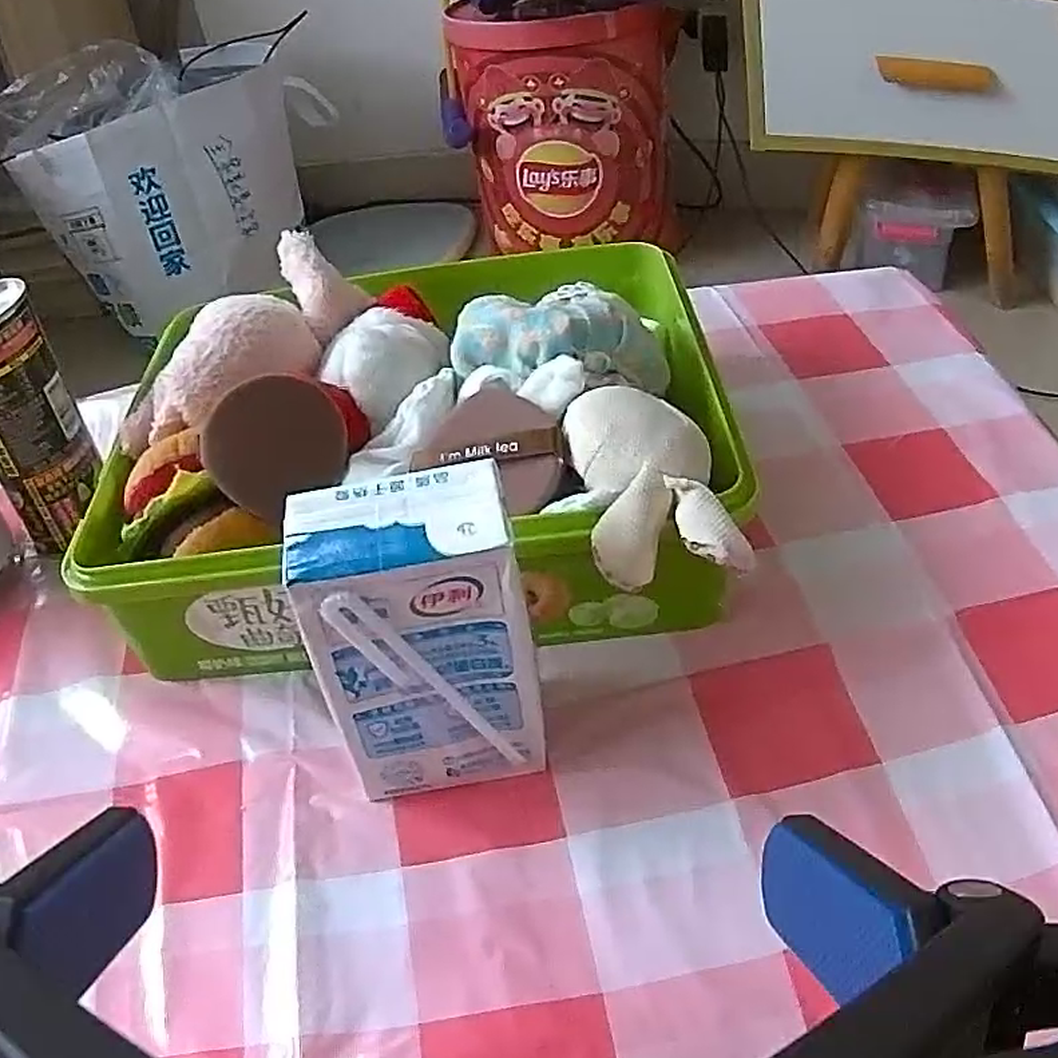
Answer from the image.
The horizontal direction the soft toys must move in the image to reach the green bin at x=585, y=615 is right.
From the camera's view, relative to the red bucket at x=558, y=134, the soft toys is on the left.
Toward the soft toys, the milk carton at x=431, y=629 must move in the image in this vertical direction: up.
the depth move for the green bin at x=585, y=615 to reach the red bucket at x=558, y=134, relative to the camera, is farther
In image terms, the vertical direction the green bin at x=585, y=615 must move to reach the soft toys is up.
